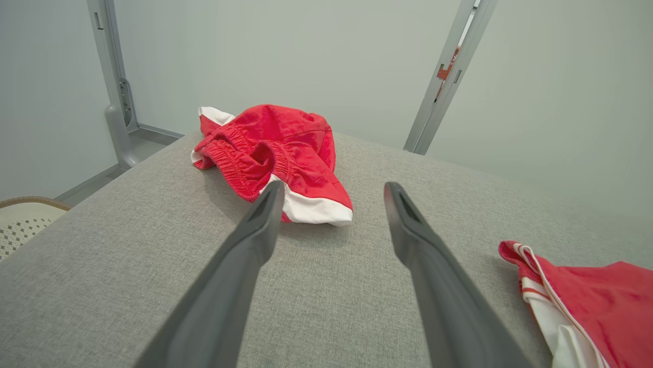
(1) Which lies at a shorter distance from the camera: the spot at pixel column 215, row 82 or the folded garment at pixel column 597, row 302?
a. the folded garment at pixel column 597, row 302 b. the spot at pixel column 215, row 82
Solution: a
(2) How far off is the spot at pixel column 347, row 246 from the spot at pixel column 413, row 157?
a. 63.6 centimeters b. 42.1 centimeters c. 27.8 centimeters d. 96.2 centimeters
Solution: c
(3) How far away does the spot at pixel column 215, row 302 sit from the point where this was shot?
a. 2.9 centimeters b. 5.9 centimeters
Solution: b
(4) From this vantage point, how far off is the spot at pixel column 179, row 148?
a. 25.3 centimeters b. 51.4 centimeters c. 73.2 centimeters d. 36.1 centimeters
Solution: d
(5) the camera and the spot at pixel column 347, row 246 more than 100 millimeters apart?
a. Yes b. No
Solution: a
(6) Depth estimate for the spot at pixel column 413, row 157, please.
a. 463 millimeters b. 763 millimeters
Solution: a
